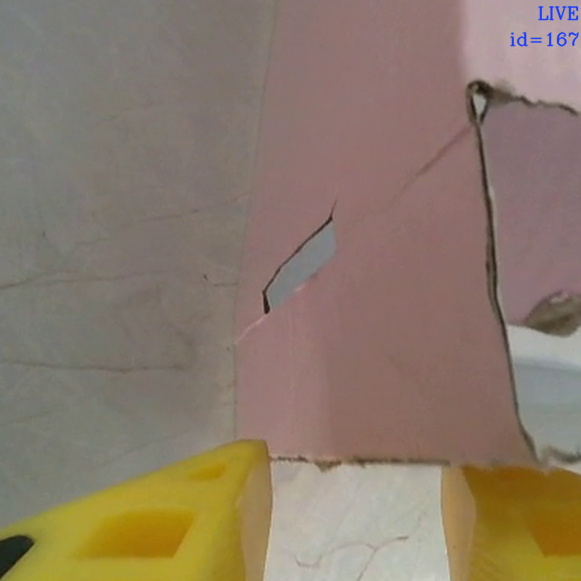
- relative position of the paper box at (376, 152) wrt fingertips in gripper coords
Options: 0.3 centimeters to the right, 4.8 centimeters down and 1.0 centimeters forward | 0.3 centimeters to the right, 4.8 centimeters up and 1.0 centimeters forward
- 0.3 centimeters to the right, 4.8 centimeters up and 1.0 centimeters forward
